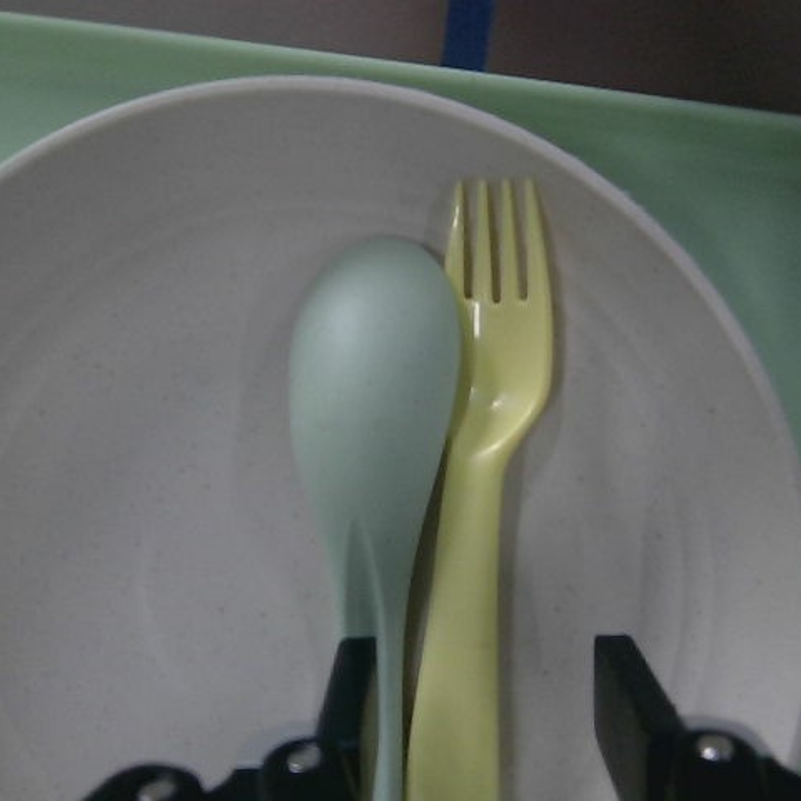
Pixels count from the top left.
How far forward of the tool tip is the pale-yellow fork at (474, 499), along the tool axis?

1.1 centimeters.

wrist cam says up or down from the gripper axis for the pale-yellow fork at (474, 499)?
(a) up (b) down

a

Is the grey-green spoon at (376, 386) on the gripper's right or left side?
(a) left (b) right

a

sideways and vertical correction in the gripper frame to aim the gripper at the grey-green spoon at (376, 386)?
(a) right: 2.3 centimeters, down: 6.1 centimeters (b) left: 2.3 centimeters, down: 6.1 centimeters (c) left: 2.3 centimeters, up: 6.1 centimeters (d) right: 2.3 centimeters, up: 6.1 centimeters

c

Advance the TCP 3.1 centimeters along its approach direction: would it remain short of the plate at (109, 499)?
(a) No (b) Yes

a

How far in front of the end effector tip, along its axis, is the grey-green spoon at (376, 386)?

1.0 centimeters.

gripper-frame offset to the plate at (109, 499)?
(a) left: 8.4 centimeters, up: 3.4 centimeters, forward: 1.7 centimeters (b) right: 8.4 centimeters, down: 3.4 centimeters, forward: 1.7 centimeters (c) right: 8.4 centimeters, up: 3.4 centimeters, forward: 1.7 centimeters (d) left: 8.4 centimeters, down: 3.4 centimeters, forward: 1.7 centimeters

a

